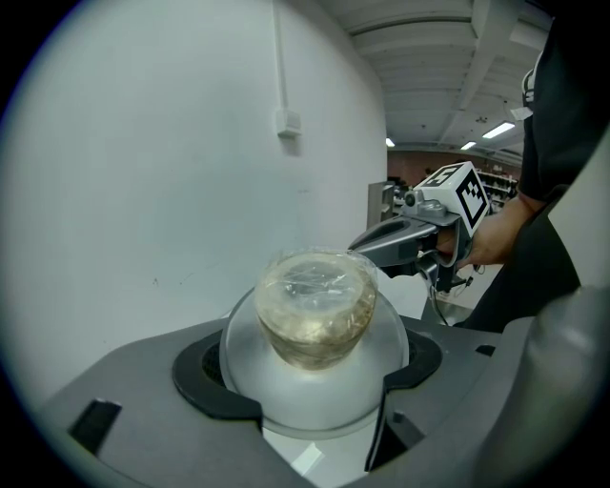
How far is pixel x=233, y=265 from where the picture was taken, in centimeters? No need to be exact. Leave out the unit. 43
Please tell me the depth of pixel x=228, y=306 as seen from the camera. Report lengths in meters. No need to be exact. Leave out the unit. 0.43
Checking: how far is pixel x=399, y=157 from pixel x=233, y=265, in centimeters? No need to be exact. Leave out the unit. 648
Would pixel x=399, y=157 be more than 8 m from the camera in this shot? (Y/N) N
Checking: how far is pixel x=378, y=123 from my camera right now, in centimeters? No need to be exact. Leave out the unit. 131
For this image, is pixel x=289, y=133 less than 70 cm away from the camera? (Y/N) Y
